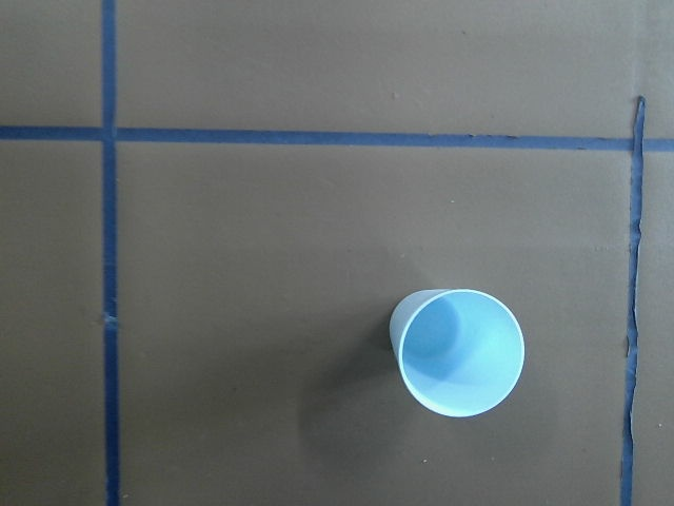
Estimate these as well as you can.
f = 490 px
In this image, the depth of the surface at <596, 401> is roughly 39.0 cm.
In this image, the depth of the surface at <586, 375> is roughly 38.9 cm.
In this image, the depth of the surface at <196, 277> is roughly 36.1 cm.
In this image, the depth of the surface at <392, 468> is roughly 37.8 cm.
